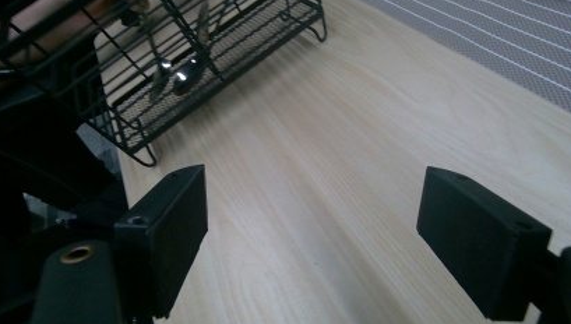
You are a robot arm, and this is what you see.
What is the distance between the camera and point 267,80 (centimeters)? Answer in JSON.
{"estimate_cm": 27.9}
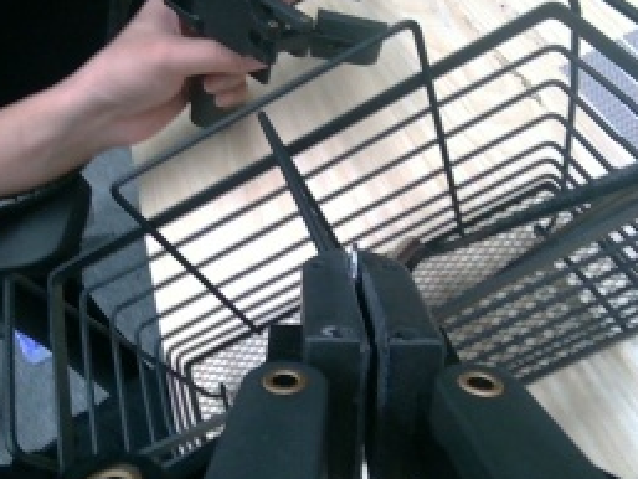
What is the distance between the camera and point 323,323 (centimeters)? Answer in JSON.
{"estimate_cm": 8.3}
